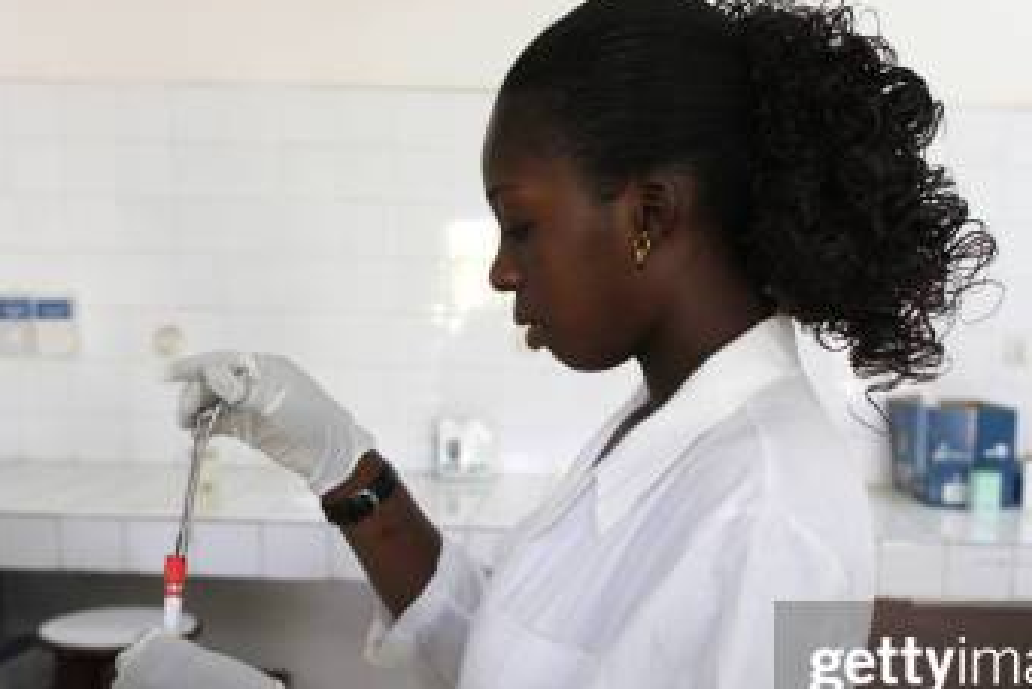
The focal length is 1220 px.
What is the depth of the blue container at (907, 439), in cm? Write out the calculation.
Opposite edges: (909, 394), (900, 492)
Physical size ≈ 24.1 cm
Size in pixels = √((909 - 900)² + (492 - 394)²) = 98 px
Distance = focal length · physical size / size in pixels = 1220 · 24.1 / 98 = 300.0 cm
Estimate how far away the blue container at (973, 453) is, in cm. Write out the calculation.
Opposite edges: (966, 399), (966, 507)
Physical size ≈ 24.9 cm
Size in pixels = 507 - 399 = 108 px
Distance = focal length · physical size / size in pixels = 1220 · 24.9 / 108 = 281.3 cm
